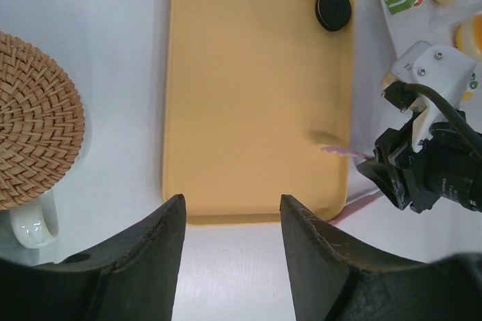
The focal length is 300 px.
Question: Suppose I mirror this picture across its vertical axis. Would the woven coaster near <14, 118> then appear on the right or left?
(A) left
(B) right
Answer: (B) right

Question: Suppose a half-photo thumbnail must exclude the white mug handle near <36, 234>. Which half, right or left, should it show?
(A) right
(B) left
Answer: (A) right

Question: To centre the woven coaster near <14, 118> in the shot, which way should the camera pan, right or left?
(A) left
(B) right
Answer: (A) left

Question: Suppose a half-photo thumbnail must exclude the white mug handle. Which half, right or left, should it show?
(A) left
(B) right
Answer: (B) right

